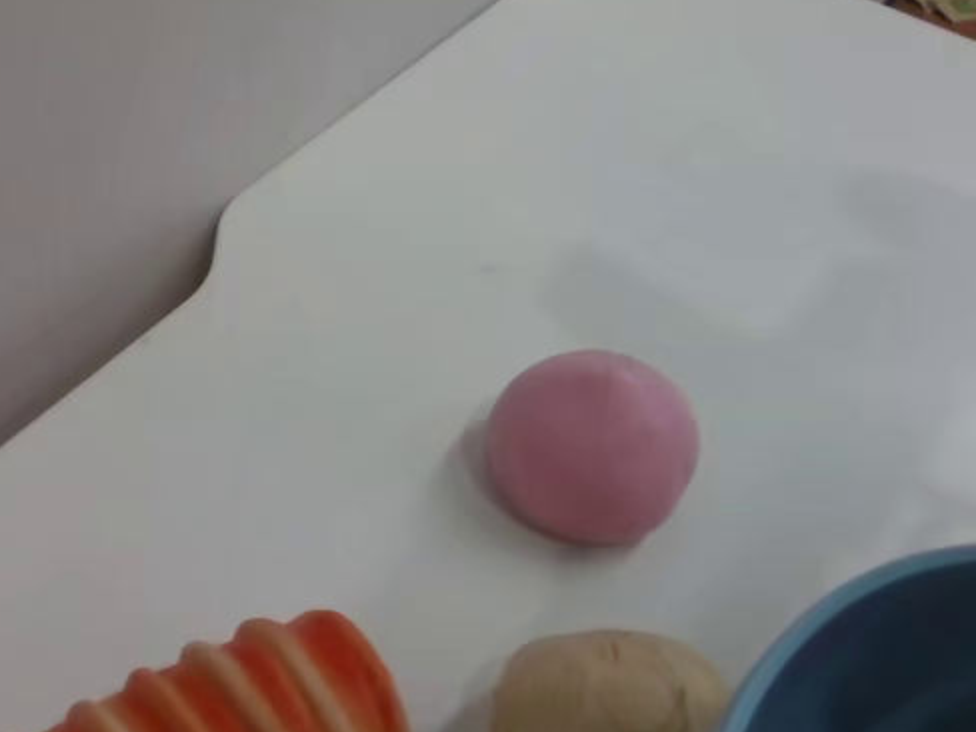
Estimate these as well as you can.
What's the grasp width for the pink ball @ (591, 433)? Tell me briefly.
Answer: Close to 6.1 cm.
checking depth order, the pink ball @ (591, 433) or the beige ball @ (601, 713) nearer the camera? Tell me briefly.
Answer: Closer: the beige ball
